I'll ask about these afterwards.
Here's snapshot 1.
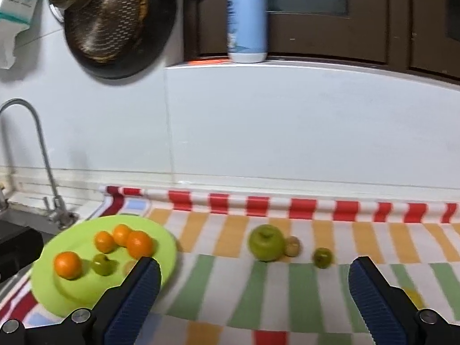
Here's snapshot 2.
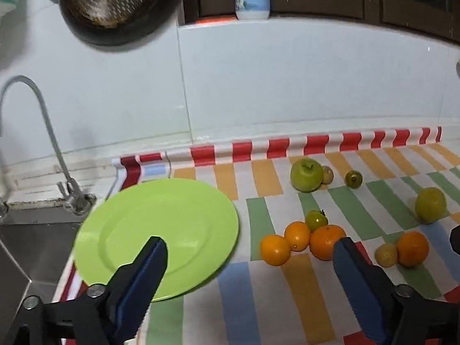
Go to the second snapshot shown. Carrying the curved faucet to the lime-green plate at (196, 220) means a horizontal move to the right in the frame.
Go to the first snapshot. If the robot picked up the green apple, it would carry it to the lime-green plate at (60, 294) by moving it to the left in the frame.
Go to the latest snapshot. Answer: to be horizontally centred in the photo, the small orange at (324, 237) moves left.
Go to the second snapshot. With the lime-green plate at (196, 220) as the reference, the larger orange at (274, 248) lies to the right in the picture.
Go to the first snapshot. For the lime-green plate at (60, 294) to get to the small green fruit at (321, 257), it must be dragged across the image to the right.
